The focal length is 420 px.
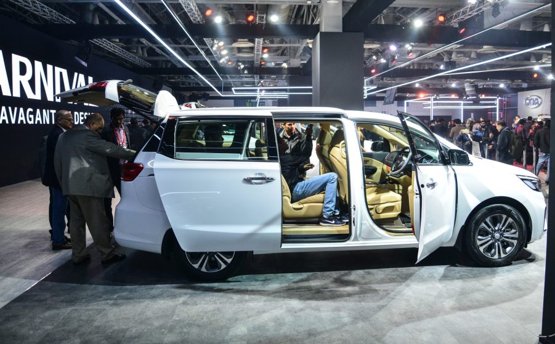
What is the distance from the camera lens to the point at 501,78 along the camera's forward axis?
20.4 metres

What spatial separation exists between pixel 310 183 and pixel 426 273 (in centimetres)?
137

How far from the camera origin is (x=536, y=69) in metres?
19.0

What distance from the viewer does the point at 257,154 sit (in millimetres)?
3580

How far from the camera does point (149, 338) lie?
2.79m

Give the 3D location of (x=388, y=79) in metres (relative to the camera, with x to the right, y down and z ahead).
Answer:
(5.89, -4.91, 22.17)

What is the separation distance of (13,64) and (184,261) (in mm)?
8243

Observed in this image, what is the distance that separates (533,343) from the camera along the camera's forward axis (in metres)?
2.66

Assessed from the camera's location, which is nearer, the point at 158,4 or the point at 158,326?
the point at 158,326

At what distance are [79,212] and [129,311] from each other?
1.53 metres

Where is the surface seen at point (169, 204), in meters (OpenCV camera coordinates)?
(-0.87, 0.26, 3.41)

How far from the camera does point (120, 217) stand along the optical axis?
369 cm

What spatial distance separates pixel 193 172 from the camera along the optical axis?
11.2 ft

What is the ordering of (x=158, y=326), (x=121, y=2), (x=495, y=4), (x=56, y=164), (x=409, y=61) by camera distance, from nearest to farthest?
(x=158, y=326) → (x=56, y=164) → (x=121, y=2) → (x=495, y=4) → (x=409, y=61)

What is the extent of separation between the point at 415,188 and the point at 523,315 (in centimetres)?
120

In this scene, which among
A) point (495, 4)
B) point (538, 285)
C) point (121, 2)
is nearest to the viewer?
point (538, 285)

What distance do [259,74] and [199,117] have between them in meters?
15.0

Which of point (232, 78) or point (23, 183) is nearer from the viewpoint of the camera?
point (23, 183)

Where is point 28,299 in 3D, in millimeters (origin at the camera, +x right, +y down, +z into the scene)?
(-2067, 1059, 3488)

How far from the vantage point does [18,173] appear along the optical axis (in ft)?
33.5

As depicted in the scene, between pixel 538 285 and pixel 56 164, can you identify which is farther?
pixel 56 164

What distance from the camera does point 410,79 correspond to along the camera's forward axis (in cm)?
2200

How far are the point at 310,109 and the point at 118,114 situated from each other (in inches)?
104
